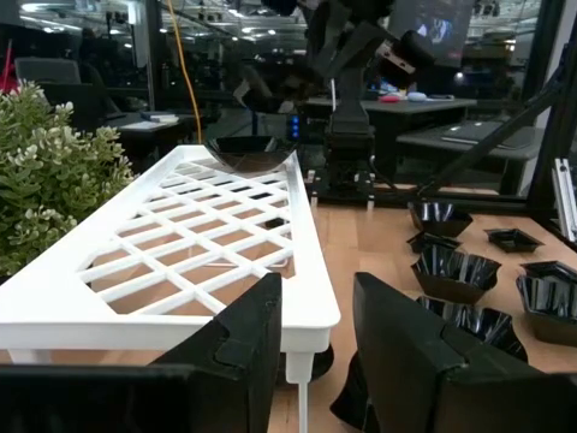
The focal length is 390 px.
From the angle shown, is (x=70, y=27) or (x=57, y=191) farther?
(x=70, y=27)

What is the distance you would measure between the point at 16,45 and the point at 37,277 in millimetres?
3717

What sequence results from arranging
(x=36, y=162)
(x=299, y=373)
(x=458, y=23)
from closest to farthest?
(x=299, y=373)
(x=36, y=162)
(x=458, y=23)

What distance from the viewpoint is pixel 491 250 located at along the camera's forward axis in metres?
0.582

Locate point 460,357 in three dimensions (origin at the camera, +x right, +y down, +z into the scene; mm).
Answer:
(27, 22, 61)

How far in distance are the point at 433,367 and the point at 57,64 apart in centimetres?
337.2

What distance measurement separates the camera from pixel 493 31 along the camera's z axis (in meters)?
2.814

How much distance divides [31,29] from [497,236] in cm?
364.2

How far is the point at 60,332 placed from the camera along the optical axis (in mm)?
139

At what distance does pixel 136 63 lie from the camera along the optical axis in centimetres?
313.7

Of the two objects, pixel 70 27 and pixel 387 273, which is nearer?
pixel 387 273

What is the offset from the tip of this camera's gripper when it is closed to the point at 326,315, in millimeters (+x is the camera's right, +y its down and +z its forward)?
(5, 16, 34)

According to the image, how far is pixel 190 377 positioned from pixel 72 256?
0.604 ft

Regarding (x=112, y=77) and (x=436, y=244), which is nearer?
(x=436, y=244)

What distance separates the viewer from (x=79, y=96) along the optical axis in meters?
1.699

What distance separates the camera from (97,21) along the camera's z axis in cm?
303.7

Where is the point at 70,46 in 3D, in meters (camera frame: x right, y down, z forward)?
(-1.726, -1.345, 3.043)

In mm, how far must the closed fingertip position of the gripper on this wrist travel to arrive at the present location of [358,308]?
15

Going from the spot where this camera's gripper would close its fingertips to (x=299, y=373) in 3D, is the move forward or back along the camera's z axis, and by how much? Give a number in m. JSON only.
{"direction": "forward", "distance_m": 0.039}

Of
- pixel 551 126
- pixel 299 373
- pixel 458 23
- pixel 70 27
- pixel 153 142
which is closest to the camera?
pixel 299 373

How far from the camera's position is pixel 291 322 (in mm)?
139

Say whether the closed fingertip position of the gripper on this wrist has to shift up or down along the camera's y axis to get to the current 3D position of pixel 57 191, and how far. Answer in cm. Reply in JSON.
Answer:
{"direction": "up", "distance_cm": 3.8}

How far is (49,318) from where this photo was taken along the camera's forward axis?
5.46 inches

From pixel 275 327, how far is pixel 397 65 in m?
0.407

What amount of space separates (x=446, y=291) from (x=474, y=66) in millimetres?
3025

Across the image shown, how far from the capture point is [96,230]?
22.4 centimetres

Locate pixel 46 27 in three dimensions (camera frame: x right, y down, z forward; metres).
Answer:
(-1.891, -1.477, 2.998)
